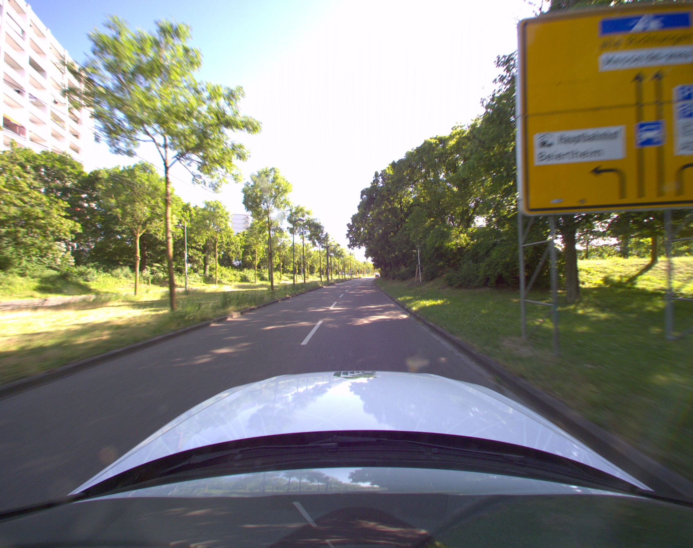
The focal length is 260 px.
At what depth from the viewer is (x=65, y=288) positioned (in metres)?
22.2

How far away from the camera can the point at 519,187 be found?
4025mm

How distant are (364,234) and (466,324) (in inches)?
1315

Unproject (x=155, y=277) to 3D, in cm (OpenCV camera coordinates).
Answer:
(-2501, 59, 3310)

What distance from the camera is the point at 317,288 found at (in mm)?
27876

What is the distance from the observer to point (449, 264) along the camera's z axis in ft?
58.4

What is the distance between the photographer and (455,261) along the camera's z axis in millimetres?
17087

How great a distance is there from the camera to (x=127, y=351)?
5.08m

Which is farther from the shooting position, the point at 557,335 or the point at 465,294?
the point at 465,294

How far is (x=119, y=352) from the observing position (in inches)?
194

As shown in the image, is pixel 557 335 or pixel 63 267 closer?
pixel 557 335

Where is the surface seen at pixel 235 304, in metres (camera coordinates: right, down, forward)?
(-4.77, 1.32, 10.70)

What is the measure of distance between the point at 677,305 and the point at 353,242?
32301 mm

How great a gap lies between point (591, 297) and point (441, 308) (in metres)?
6.20

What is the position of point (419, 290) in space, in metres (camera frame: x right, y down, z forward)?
(4.23, 1.13, 16.03)

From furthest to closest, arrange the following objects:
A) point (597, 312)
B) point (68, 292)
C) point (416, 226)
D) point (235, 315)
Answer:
point (68, 292) → point (416, 226) → point (235, 315) → point (597, 312)

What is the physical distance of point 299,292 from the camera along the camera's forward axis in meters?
20.6

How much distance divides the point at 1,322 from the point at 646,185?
1698 centimetres

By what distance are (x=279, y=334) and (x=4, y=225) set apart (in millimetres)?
31275

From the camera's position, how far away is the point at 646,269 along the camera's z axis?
14.3m

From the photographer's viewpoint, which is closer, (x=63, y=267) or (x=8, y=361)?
(x=8, y=361)

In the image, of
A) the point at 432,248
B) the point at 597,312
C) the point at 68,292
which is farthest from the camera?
the point at 68,292

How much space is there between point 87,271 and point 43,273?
8.35 ft
